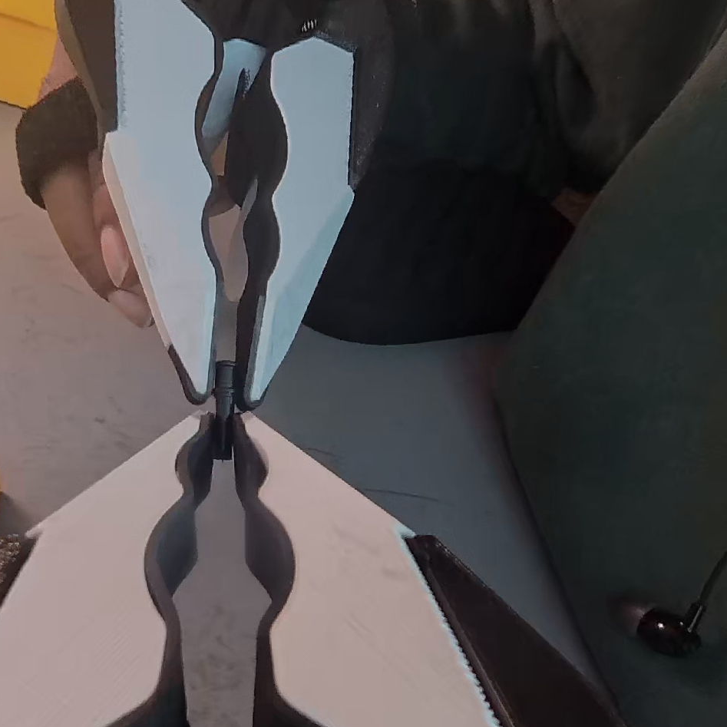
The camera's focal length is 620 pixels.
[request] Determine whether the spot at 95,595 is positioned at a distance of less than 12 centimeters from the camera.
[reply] Yes.
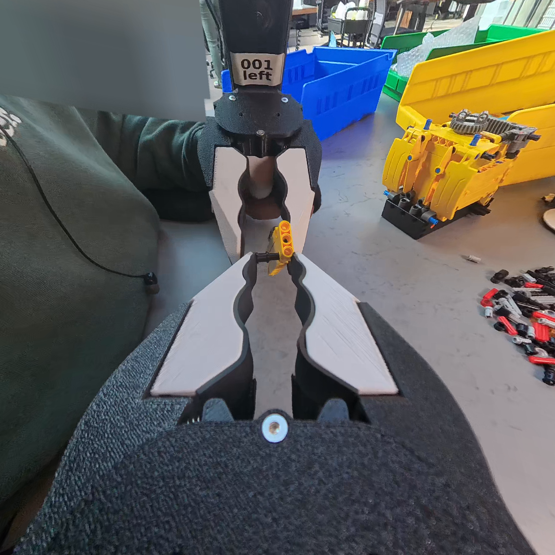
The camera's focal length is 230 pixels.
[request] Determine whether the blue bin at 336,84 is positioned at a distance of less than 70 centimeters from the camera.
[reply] Yes.
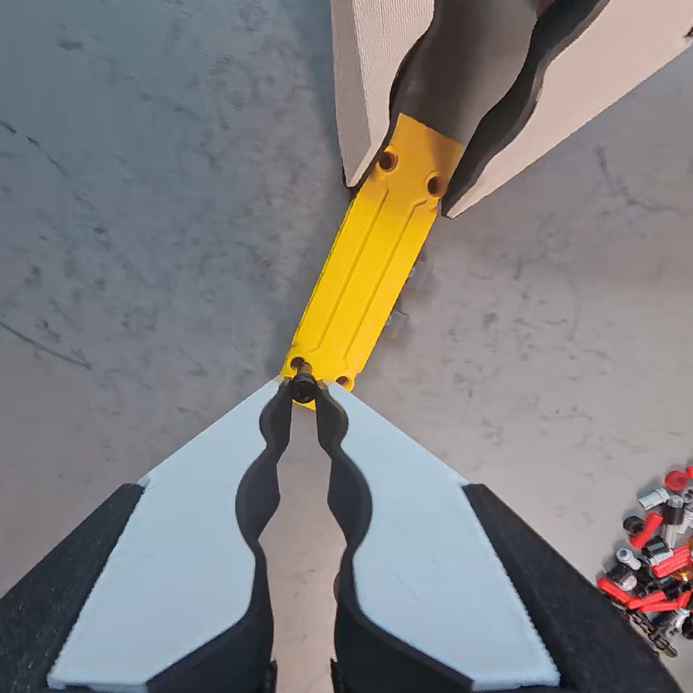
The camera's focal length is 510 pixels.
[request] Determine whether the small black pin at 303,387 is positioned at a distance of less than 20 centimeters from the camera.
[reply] Yes.
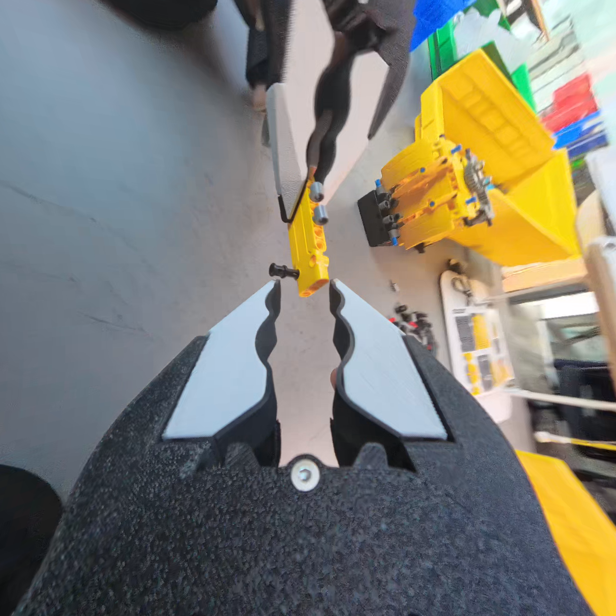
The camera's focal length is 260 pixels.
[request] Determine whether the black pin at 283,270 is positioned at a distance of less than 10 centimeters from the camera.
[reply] No.
